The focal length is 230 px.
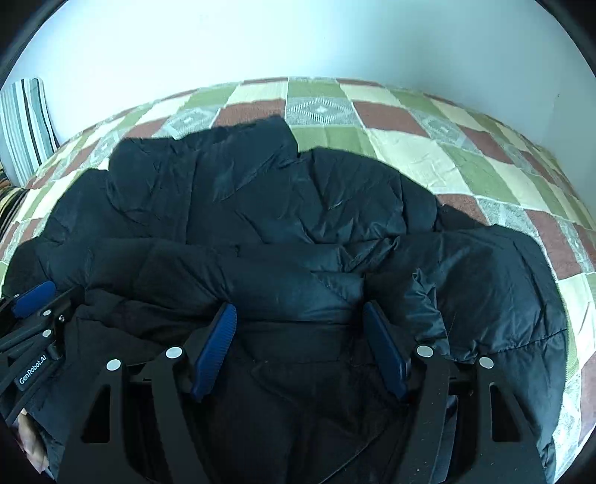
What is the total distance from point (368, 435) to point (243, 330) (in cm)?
7.7

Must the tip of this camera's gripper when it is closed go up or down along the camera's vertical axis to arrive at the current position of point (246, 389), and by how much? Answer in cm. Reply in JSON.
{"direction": "down", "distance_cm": 2.4}

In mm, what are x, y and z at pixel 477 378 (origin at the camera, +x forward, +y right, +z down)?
(48, 57, 42)

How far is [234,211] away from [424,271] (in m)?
0.119

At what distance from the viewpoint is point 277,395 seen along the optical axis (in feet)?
0.277

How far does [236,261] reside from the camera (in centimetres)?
11.5

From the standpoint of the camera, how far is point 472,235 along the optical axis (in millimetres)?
118

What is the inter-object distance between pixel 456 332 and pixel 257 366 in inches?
4.00

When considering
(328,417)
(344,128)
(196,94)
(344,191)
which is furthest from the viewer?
(196,94)

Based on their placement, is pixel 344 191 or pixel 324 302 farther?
pixel 344 191

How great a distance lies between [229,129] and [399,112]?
0.270 m

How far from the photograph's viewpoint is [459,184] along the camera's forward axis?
0.194 metres

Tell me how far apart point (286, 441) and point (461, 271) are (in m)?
0.124

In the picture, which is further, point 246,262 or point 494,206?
point 494,206

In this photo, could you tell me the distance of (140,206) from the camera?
0.144 m

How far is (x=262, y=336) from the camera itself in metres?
0.104

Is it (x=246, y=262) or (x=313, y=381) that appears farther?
(x=246, y=262)

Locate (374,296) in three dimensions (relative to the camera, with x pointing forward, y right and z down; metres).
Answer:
(0.111, 0.037, 0.024)

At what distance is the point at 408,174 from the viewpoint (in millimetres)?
198

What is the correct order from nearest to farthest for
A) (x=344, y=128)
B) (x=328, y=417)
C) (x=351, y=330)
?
(x=328, y=417), (x=351, y=330), (x=344, y=128)

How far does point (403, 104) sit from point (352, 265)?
0.369 m

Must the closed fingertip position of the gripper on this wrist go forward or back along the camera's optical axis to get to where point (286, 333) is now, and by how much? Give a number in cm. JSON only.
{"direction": "back", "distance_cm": 2.4}

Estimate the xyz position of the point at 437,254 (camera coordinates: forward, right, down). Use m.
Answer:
(0.114, 0.078, 0.003)

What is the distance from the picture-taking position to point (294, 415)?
0.256ft

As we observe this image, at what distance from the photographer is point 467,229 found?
13.1 cm

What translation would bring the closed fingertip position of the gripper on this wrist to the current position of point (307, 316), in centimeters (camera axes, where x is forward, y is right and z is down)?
(-2.2, 0.2, -0.4)

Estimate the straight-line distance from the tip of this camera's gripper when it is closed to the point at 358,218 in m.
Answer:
0.065
